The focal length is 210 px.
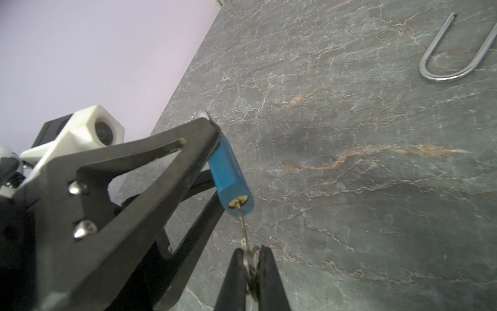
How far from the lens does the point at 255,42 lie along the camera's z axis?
0.438m

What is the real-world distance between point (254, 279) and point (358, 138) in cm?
20.4

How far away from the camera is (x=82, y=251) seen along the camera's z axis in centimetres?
7.6

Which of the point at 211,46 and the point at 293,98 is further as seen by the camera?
the point at 211,46

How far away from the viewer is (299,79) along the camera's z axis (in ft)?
1.044

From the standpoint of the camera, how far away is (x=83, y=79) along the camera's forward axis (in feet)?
1.604

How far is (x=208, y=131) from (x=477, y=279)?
0.201 metres

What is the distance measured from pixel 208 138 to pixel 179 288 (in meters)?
0.079

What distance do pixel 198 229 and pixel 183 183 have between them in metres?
0.041

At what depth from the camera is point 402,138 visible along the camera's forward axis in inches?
8.10

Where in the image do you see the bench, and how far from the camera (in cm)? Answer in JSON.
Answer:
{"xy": [369, 186], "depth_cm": 20.7}

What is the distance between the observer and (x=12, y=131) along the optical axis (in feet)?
1.424

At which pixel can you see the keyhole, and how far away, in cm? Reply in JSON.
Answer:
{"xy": [236, 202], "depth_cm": 10.8}

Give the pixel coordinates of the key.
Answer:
(242, 222)

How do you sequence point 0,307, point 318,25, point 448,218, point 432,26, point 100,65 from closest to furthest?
point 0,307
point 448,218
point 432,26
point 318,25
point 100,65

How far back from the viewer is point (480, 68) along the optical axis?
0.613 ft

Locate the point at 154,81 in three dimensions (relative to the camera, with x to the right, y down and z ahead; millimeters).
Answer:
(-267, -199, 589)

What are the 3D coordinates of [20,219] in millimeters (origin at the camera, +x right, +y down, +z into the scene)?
(-91, 23, 87)

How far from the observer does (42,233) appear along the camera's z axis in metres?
0.081

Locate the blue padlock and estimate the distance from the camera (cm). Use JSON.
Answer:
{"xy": [228, 179], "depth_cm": 9.8}

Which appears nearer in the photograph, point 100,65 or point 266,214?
point 266,214
